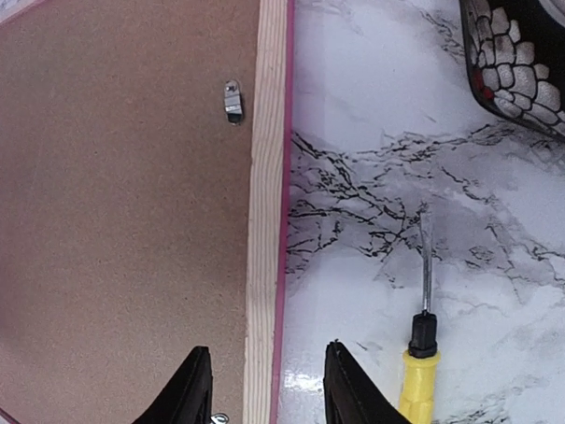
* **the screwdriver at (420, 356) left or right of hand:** Right
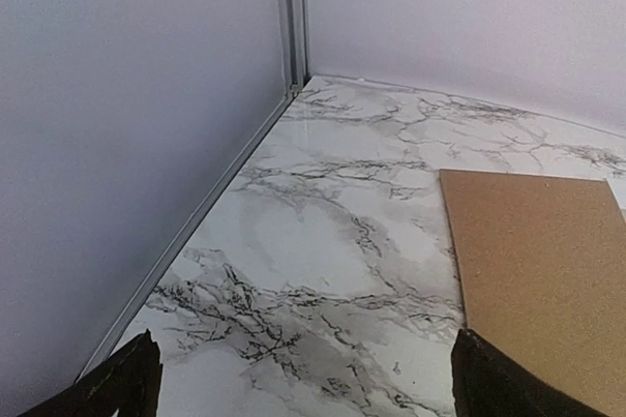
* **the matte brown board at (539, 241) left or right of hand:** Right
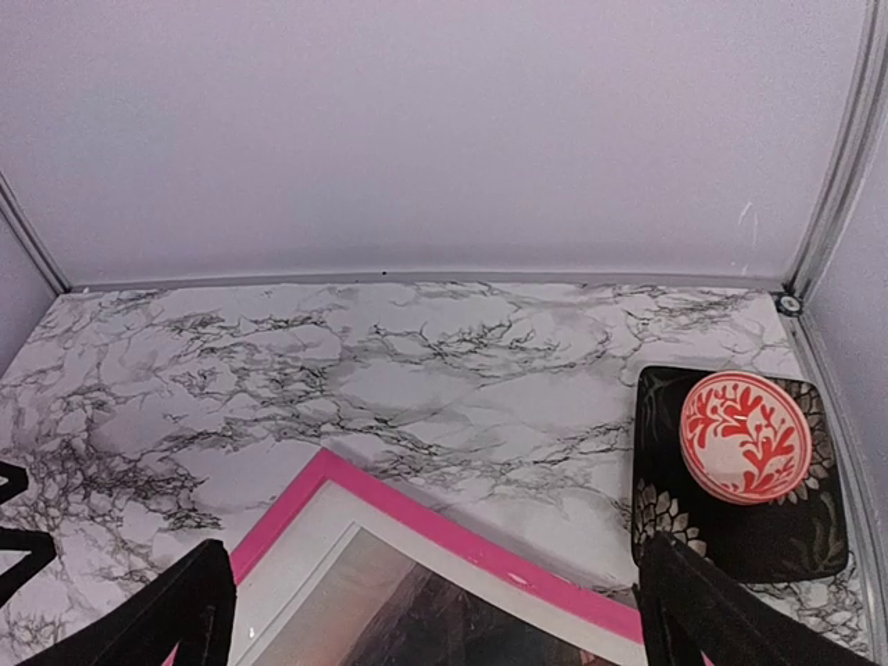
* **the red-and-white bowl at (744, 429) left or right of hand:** Right
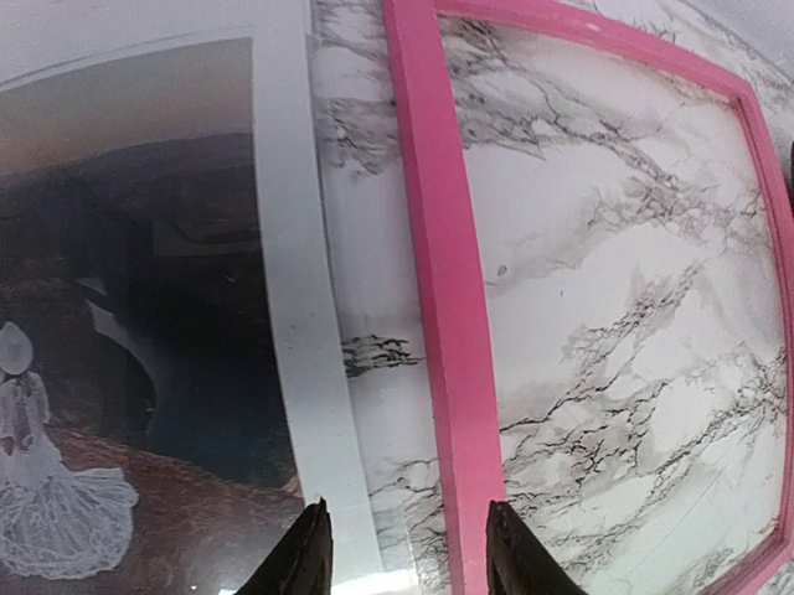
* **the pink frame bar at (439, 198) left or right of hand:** Right
